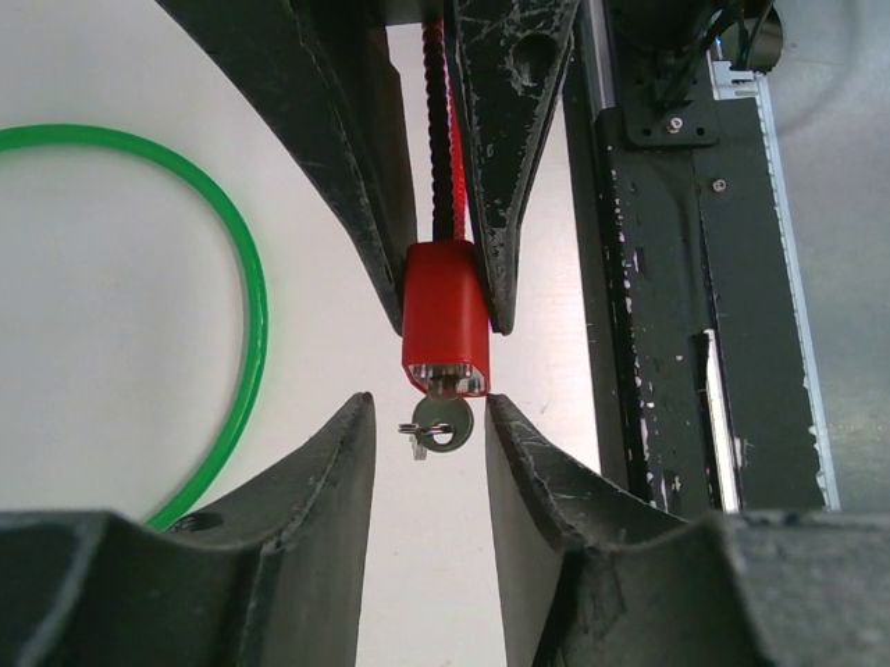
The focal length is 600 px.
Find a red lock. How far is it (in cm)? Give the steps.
Pixel: (447, 316)
Edges: (446, 241), (446, 381)
Size in pixels = 381 - 241 = 140 px
Real size ≈ 3.3 cm
Depth = focal length × real size / size in pixels = 600 × 3.3 / 140 = 14.1 cm
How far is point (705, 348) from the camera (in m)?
0.404
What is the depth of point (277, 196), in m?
0.403
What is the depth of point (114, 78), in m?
0.408
